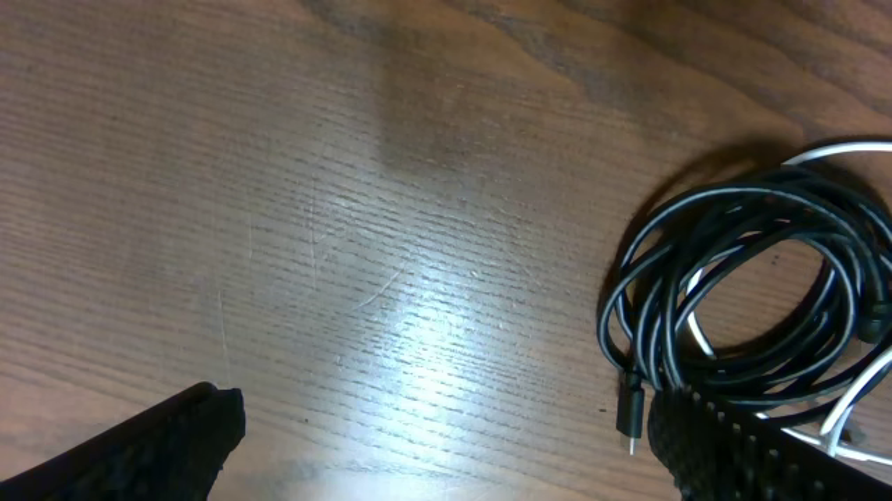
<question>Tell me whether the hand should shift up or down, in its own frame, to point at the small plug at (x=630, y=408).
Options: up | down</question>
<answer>down</answer>
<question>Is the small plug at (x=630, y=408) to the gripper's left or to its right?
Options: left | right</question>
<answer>right</answer>
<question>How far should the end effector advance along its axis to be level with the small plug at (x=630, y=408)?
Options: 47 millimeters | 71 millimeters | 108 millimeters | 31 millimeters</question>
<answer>71 millimeters</answer>
